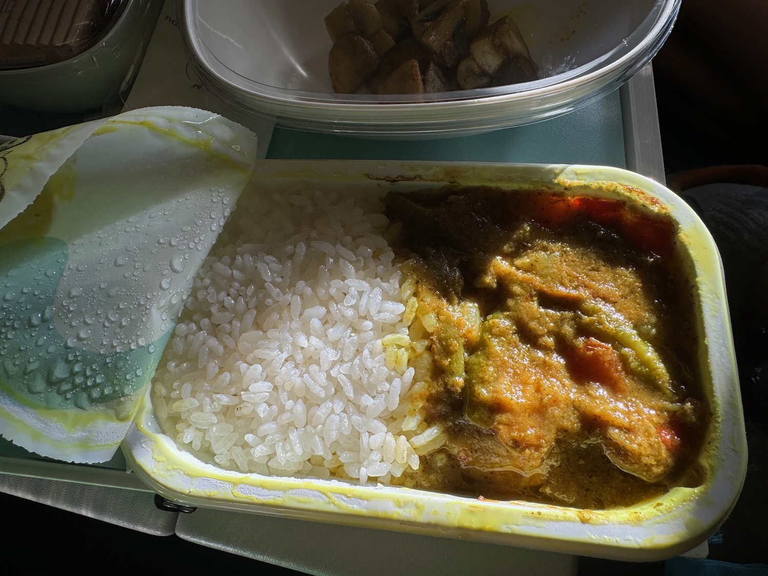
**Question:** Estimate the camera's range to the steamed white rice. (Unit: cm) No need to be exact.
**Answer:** 17 centimetres

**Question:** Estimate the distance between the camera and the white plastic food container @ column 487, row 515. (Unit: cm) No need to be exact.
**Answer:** 14 centimetres

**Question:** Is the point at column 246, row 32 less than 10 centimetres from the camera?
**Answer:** no

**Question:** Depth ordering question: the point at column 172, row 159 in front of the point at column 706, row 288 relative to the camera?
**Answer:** no

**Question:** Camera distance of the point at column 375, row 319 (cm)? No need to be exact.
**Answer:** 17 centimetres

